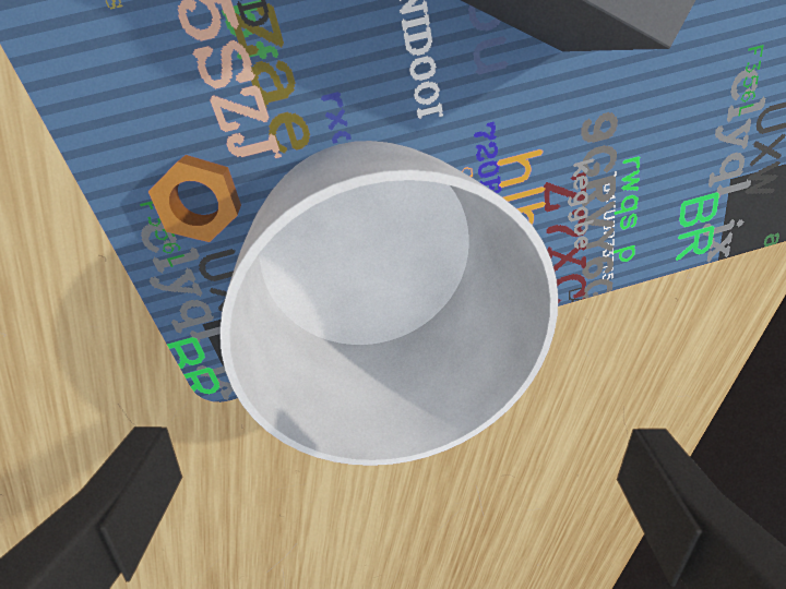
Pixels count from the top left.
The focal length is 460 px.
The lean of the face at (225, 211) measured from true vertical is 90°.
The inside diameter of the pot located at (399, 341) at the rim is 11.8 centimeters.
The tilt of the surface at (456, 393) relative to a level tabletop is 89°.
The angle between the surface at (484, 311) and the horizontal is 87°.
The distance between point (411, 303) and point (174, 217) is 12.6 centimeters.
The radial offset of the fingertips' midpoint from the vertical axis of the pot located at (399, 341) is 1.3 centimeters.
